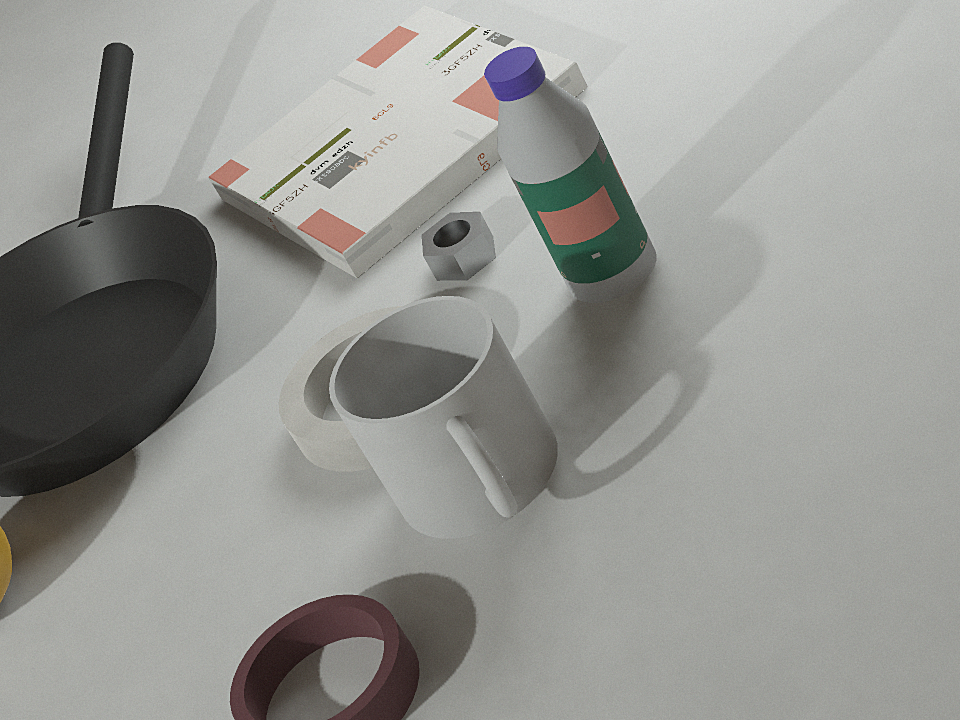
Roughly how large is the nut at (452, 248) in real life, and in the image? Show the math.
Real size ≈ 4.2 cm
Endpoints: (427, 263), (489, 229)
Size in pixels = √((489 − 427)² + (263 − 229)²) = 71 px
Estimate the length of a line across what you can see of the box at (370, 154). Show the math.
Real size ≈ 20.1 cm
Endpoints: (277, 231), (512, 38)
Size in pixels = √((512 − 277)² + (231 − 38)²) = 304 px
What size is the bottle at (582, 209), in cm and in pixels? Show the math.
Real size ≈ 15.5 cm
Endpoints: (503, 52), (625, 294)
Size in pixels = √((625 − 503)² + (294 − 52)²) = 271 px
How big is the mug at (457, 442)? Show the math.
Real size ≈ 12.5 cm
Endpoints: (386, 314), (501, 522)
Size in pixels = √((501 − 386)² + (522 − 314)²) = 238 px
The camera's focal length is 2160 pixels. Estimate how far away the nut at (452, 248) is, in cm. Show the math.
Distance = focal length × real size ÷ size in pixels = 2160 × 4.2 ÷ 71 = 127.8 cm
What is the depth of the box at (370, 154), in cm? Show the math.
Distance = focal length × real size ÷ size in pixels = 2160 × 20.1 ÷ 304 = 142.8 cm
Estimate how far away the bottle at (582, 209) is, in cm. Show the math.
Distance = focal length × real size ÷ size in pixels = 2160 × 15.5 ÷ 271 = 123.5 cm
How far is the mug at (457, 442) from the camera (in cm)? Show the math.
Distance = focal length × real size ÷ size in pixels = 2160 × 12.5 ÷ 238 = 113.4 cm
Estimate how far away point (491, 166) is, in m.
1.359
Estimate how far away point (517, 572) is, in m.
1.079
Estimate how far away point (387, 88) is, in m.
1.442
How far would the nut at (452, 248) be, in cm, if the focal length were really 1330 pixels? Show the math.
Distance = focal length × real size ÷ size in pixels = 1330 × 4.2 ÷ 71 = 78.7 cm
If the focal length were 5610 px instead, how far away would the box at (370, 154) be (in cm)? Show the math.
Distance = focal length × real size ÷ size in pixels = 5610 × 20.1 ÷ 304 = 370.9 cm
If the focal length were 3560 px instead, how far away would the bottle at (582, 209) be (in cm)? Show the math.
Distance = focal length × real size ÷ size in pixels = 3560 × 15.5 ÷ 271 = 203.6 cm
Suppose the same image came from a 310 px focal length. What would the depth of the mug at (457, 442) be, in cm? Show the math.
Distance = focal length × real size ÷ size in pixels = 310 × 12.5 ÷ 238 = 16.3 cm
